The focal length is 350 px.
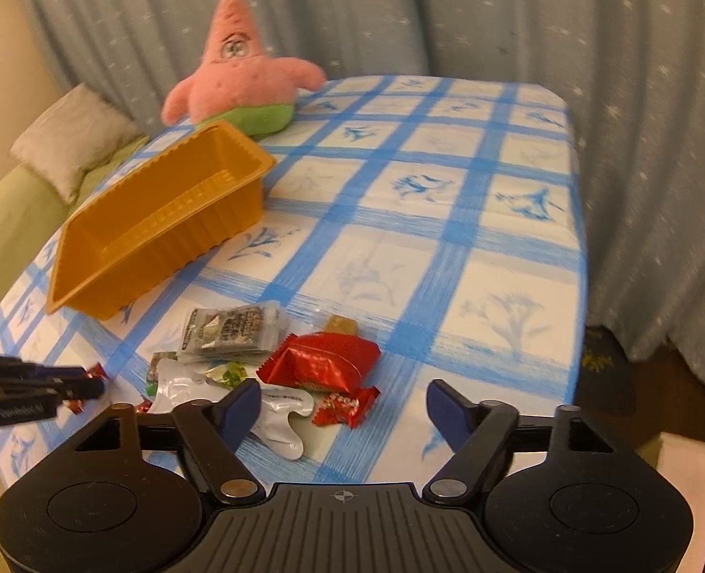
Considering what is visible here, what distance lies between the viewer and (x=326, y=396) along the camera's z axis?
21.1 centimetres

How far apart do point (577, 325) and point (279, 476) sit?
0.713 ft

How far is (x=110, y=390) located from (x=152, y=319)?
0.080 meters

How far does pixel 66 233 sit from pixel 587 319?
4.131 feet

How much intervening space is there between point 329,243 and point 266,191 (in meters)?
0.134

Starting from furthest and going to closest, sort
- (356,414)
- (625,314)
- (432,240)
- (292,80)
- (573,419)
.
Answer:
1. (625,314)
2. (292,80)
3. (432,240)
4. (356,414)
5. (573,419)

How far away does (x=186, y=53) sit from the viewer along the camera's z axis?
0.793m

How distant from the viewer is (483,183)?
328 mm

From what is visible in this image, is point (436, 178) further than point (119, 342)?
Yes

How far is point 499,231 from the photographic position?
28.1 centimetres

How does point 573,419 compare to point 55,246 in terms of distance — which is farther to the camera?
point 55,246

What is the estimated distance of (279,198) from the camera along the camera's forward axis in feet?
1.253

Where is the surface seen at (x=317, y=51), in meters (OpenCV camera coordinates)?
(-0.082, -0.579, 0.741)

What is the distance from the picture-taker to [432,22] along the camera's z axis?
553 millimetres

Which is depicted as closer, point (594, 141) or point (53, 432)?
point (53, 432)

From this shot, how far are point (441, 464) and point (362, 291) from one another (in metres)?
0.141

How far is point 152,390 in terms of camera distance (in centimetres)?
23.7

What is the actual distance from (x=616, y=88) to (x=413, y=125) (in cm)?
45.4

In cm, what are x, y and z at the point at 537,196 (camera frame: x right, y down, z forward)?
(17.5, -8.6, 29.8)

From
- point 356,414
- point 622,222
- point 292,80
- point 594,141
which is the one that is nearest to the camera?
point 356,414

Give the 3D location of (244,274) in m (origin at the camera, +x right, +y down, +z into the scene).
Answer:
(-0.097, -0.011, 0.313)

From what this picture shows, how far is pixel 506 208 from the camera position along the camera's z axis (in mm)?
297

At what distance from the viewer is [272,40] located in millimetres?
687
